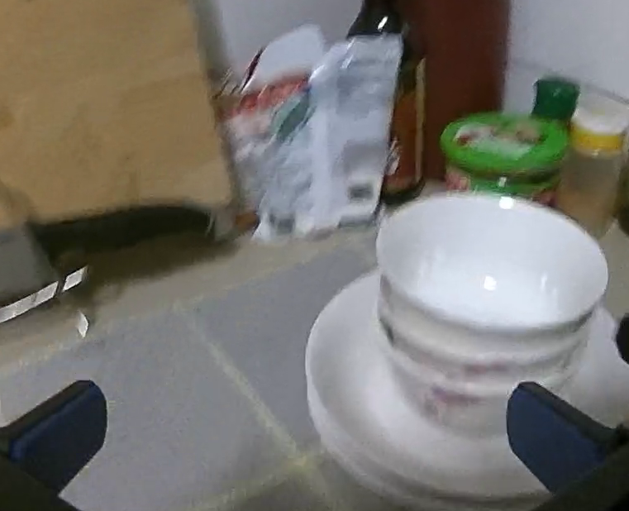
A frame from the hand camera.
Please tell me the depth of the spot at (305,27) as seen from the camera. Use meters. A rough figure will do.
0.54m

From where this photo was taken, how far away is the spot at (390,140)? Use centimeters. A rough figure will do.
49cm

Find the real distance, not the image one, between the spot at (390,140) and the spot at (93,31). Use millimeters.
243mm

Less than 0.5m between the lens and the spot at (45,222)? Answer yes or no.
yes

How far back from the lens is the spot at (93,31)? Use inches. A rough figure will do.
15in

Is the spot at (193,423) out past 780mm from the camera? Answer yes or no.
no

